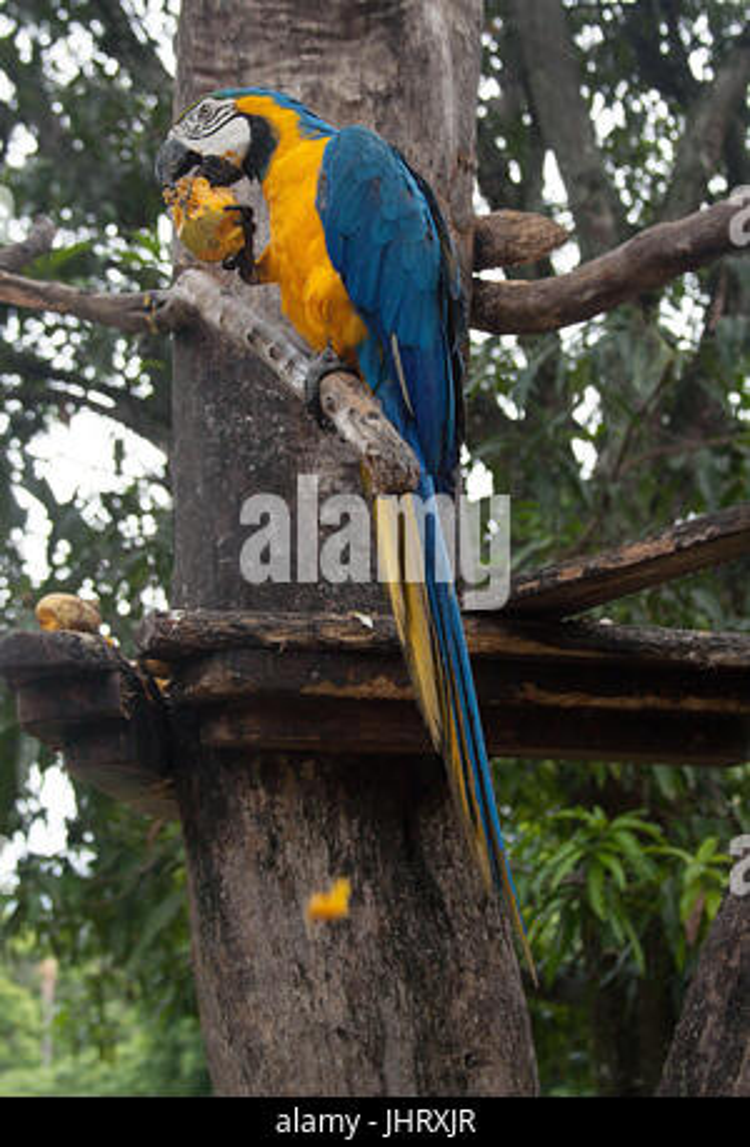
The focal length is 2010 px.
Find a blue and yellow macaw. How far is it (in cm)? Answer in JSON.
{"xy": [391, 336], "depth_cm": 175.0}
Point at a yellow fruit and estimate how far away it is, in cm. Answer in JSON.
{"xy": [206, 218], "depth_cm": 177.1}
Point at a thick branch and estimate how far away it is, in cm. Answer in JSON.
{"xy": [293, 373], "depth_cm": 171.7}
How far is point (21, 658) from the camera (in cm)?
170.8
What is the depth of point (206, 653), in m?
1.70
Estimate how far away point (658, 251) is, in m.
1.85
